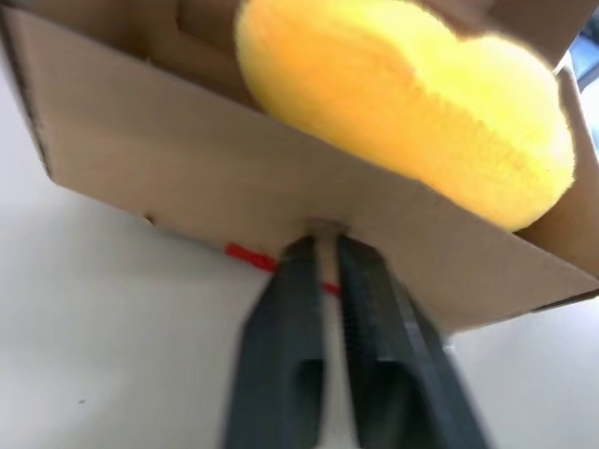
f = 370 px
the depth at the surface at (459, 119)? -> Roughly 8.9 centimetres.
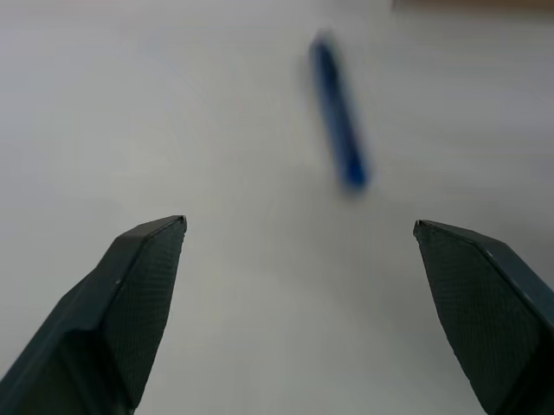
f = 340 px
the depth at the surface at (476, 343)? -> Roughly 7.2 centimetres.
